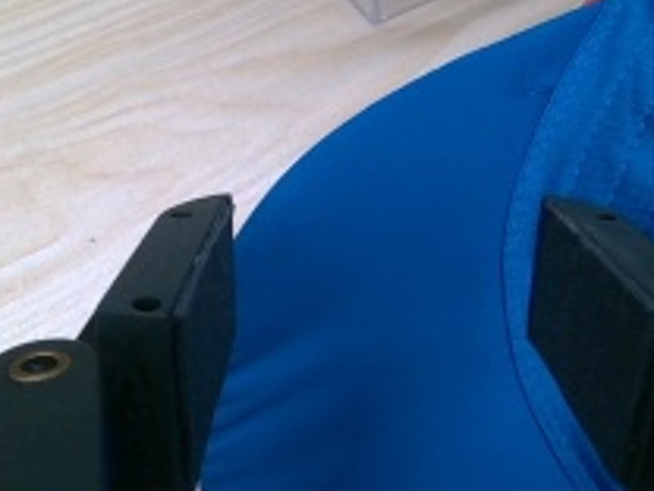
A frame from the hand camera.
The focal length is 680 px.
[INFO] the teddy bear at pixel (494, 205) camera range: teddy bear not visible
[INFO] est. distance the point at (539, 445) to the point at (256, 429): 2 inches
